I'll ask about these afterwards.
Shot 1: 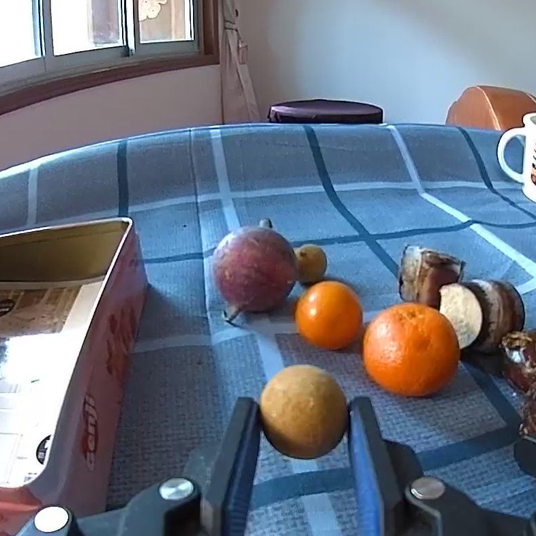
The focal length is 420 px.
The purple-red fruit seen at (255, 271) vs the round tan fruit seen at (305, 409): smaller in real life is the round tan fruit.
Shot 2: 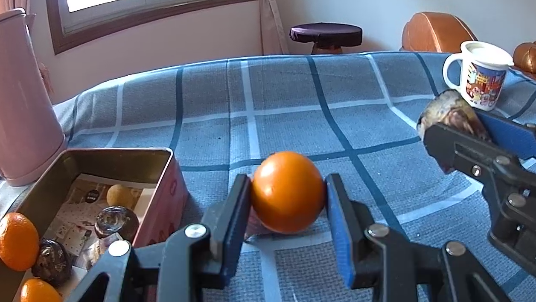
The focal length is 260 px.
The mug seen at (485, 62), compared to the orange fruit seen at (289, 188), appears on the right side in the image.
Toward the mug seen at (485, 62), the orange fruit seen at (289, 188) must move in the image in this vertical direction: up.
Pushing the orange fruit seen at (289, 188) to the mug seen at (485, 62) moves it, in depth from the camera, farther
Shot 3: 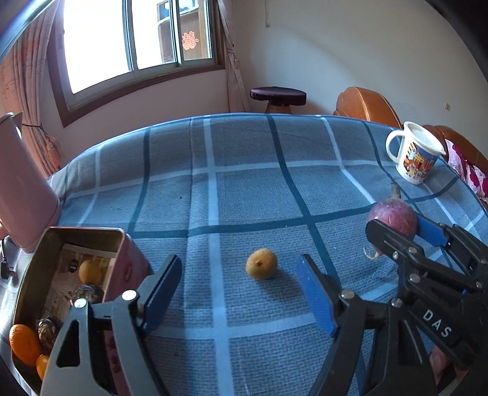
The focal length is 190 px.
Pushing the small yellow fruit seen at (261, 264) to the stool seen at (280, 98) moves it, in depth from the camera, farther
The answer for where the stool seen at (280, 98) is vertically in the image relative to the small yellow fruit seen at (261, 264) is up.
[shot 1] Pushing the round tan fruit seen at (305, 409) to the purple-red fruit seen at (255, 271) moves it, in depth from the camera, farther
